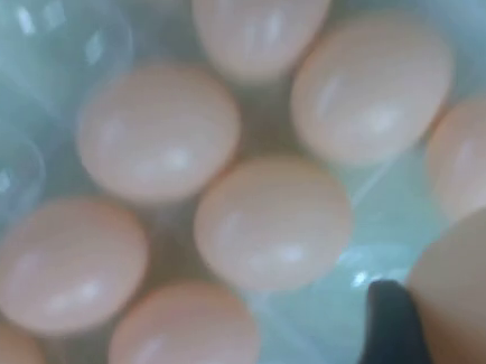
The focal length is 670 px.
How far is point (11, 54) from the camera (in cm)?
24.7
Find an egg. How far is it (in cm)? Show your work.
Pixel: (158, 132)
Edges: (103, 188), (212, 78)
Apparent size = sqrt((212 - 103)^2 + (188 - 78)^2) = 155 px
Real size: about 5.2 cm
Depth = focal length * real size / apparent size = 670 * 5.2 / 155 = 22.5 cm
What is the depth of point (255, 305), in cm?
25.9
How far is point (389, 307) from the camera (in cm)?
10.3
